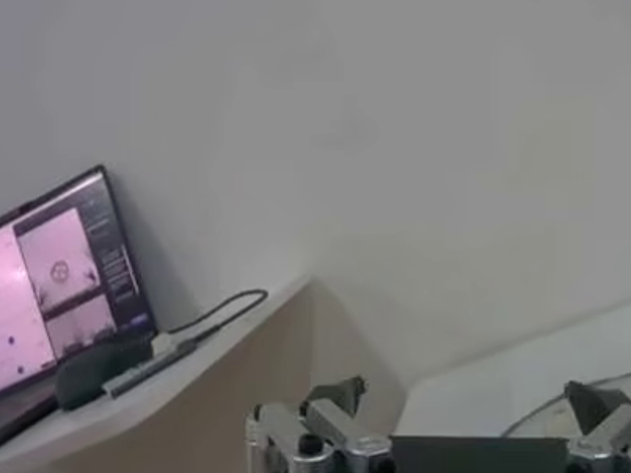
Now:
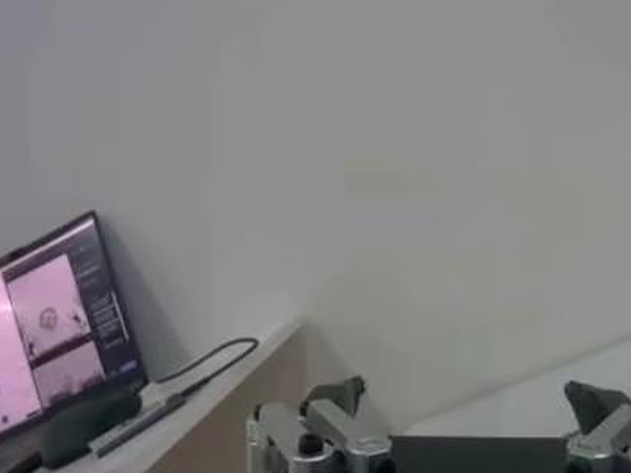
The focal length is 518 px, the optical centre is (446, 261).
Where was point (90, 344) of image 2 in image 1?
[101, 298]
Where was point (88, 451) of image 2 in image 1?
[103, 393]
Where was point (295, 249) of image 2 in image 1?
[304, 203]
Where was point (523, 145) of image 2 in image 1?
[535, 98]
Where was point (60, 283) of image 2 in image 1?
[70, 237]
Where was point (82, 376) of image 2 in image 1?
[93, 328]
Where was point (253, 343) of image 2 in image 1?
[262, 294]
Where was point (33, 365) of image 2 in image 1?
[46, 317]
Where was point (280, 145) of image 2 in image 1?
[288, 97]
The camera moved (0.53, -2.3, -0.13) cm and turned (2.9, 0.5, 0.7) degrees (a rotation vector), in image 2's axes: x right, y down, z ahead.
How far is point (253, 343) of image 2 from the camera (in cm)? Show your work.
In image 1: (262, 294)
Lens distortion: small
With the camera's turn undone = (262, 294) rotated by (-2.9, -0.5, -0.7) degrees = (257, 323)
Shift in y = 323 - 343 = -20 px
Pixels from centre = 323 - 261 = 62 px
Depth = (focal length * move down - pixels from centre * move ahead) / shift = (518 * (-2.3) - 62 * (-0.13)) / (-20) = (-1191.4 - (-8.06)) / (-20) = -1183.34 / (-20) = 59.2 cm
